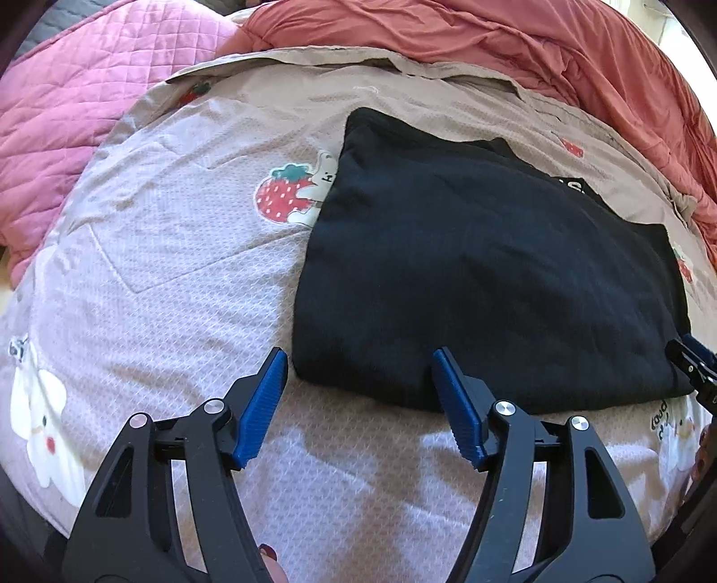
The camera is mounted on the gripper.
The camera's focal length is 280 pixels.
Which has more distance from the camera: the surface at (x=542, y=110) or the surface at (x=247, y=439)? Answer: The surface at (x=542, y=110)
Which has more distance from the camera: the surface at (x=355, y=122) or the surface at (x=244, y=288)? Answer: The surface at (x=355, y=122)
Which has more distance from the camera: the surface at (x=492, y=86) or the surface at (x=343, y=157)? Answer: The surface at (x=492, y=86)
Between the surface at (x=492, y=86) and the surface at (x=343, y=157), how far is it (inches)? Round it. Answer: 15 in
